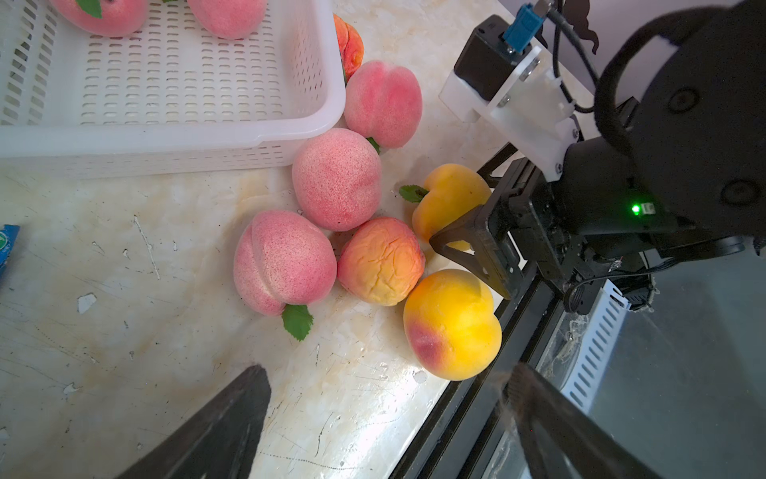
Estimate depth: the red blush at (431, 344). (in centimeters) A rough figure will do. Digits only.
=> 20
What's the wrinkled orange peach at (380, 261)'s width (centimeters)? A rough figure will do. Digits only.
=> 6
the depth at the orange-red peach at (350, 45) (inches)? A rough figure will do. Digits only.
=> 11
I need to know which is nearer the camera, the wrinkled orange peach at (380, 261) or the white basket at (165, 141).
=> white basket
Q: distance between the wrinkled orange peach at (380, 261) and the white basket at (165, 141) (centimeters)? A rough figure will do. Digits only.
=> 15
